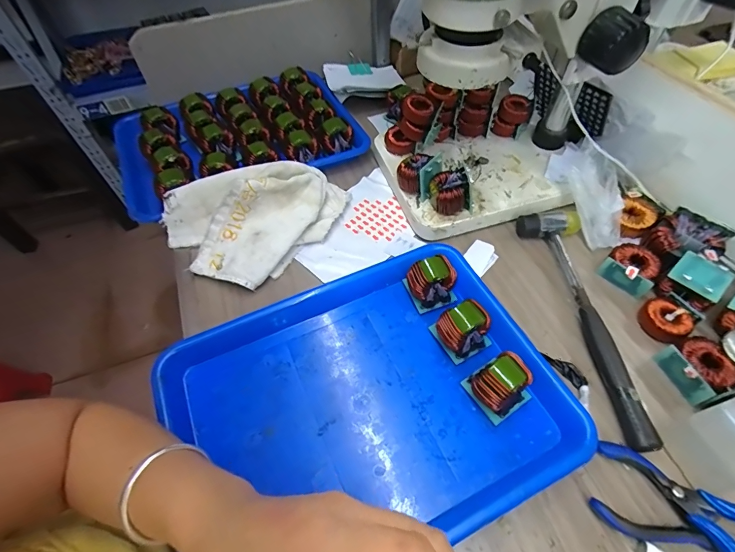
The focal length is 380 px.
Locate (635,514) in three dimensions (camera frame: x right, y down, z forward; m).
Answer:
(0.212, 0.189, 0.303)

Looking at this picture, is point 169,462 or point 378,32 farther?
point 378,32

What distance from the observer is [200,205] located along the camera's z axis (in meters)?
0.48

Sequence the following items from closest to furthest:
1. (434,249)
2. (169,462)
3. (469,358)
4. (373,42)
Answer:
(169,462) < (469,358) < (434,249) < (373,42)

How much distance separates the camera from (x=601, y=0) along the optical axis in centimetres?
36.2

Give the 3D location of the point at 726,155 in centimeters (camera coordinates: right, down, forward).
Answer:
(38.4, -12.8, 40.8)

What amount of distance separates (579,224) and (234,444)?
17.49 inches

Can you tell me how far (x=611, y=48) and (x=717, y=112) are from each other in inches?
5.57

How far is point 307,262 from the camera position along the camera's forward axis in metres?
0.46

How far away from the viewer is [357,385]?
1.204 feet

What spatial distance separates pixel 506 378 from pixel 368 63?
23.98 inches

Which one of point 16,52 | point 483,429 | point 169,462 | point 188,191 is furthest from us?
point 16,52

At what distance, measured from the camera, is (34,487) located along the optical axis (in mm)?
244

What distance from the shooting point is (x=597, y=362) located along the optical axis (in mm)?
368

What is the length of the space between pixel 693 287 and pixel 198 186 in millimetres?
549

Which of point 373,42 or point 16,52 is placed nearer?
point 373,42

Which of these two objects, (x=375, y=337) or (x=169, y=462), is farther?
(x=375, y=337)

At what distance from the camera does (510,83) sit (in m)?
0.66

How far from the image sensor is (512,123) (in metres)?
0.52

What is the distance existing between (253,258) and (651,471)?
41.6cm

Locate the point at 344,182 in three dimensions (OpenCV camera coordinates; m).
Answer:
(-0.033, -0.133, 0.540)

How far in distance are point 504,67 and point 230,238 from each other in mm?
347

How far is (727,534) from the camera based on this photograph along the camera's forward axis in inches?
11.16
